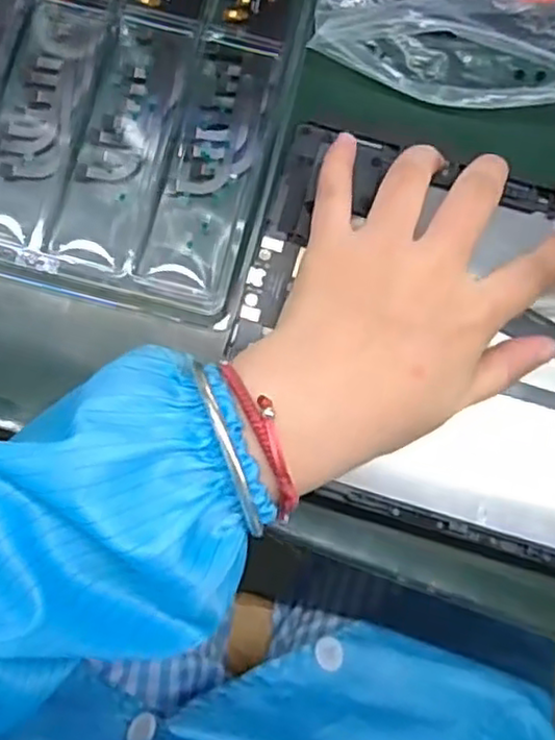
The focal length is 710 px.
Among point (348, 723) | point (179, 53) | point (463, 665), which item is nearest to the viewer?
point (179, 53)

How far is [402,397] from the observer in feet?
0.81

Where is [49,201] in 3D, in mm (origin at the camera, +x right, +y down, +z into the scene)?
(-103, -76, 307)

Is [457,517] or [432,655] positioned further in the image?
[432,655]

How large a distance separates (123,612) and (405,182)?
18.0 cm

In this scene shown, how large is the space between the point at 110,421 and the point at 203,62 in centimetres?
19.4

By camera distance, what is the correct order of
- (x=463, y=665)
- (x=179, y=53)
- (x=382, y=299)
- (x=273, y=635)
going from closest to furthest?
(x=382, y=299) < (x=179, y=53) < (x=463, y=665) < (x=273, y=635)

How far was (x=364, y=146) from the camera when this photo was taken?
30.2cm

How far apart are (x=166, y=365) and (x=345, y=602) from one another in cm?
33.5

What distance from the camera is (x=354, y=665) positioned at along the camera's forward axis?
1.552ft

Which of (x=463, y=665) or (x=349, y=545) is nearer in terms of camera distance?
(x=349, y=545)

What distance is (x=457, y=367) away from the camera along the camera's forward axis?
25.7 centimetres

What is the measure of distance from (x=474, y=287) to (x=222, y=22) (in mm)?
180

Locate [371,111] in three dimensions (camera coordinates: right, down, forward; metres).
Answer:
(0.043, -0.122, 0.326)

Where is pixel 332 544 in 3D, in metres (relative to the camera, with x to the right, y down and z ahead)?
(0.022, 0.072, 0.307)

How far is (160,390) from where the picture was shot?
0.757ft

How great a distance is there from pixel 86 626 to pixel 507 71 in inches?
11.88

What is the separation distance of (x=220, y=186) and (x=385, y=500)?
153 mm

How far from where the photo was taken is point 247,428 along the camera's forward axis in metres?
0.23

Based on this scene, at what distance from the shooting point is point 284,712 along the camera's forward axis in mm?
435

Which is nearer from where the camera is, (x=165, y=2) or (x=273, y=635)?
(x=165, y=2)

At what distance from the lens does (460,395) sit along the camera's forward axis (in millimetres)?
261

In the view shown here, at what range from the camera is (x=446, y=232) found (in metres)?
0.26
